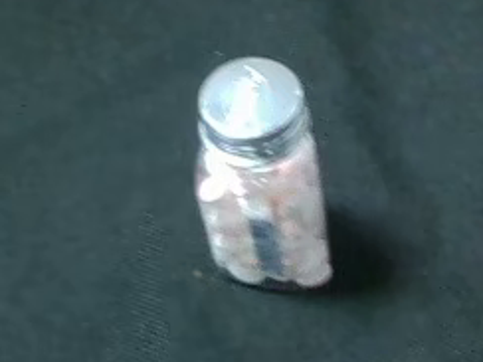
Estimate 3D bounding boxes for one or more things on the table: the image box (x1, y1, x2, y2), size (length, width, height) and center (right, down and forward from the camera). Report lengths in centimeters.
1. glass salt shaker: [196, 57, 333, 291], [3.9, 3.3, 8.3], [0.7, 0.3, 39.0] cm

